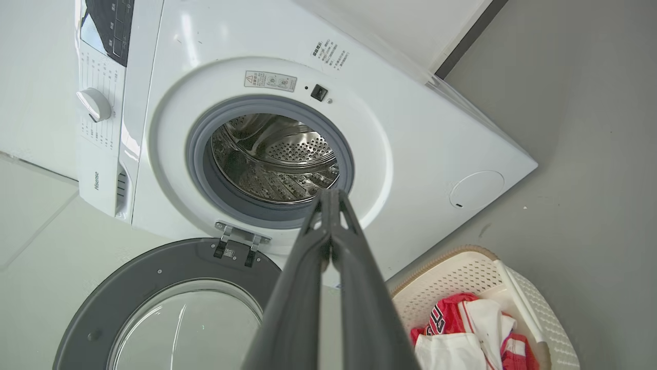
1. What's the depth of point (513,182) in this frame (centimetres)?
The camera is 52.7 cm from point (513,182).
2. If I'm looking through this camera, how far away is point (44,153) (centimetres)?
119.3 cm, roughly.
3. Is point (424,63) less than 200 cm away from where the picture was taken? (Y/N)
Y
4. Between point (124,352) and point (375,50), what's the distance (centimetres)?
It comes to 69.6 cm.
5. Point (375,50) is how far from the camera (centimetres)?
38.0 cm or so.
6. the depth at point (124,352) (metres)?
0.453 m from the camera.
